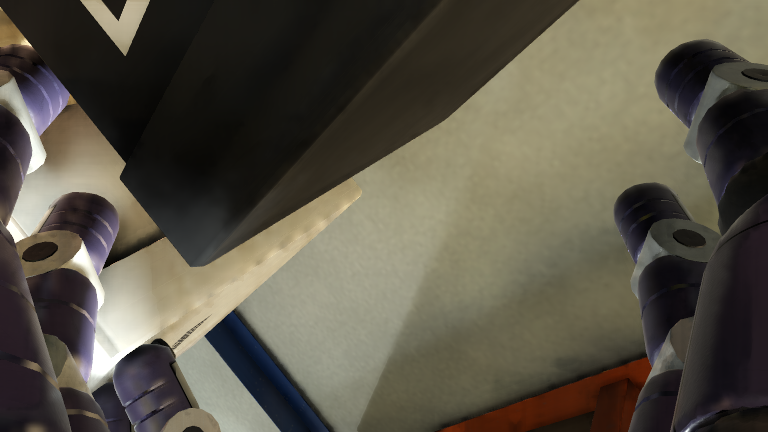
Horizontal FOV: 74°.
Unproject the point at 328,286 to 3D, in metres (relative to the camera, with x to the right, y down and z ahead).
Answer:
(-0.068, 0.086, 0.624)

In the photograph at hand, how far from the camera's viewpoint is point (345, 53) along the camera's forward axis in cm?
9.9

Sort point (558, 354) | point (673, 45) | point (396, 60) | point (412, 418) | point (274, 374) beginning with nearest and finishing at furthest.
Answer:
point (396, 60) → point (673, 45) → point (558, 354) → point (412, 418) → point (274, 374)

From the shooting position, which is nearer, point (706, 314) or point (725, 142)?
point (706, 314)

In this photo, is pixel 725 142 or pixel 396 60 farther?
pixel 725 142

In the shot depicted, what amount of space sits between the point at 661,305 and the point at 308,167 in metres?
0.117

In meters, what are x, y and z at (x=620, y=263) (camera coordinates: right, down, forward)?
(0.202, 0.041, 0.438)

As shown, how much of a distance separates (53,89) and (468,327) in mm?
454

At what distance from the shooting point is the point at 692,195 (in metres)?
0.390

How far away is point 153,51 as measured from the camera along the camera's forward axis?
0.430 feet

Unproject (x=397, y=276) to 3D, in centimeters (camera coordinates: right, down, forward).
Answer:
(1.5, 6.7, 56.5)

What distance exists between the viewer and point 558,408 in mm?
517

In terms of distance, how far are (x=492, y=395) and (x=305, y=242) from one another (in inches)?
11.93

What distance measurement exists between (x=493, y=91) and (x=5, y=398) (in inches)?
16.39

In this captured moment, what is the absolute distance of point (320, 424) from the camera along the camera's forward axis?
734mm

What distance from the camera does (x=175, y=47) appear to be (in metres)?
0.127

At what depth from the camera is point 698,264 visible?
16.8 cm

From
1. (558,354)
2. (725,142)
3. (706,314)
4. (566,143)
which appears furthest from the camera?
(558,354)

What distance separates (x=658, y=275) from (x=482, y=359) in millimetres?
403

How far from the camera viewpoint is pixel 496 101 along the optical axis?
17.15 inches

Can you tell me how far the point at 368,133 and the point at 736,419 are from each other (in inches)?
4.81

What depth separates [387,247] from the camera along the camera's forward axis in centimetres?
55.6

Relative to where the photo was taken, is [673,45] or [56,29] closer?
[56,29]
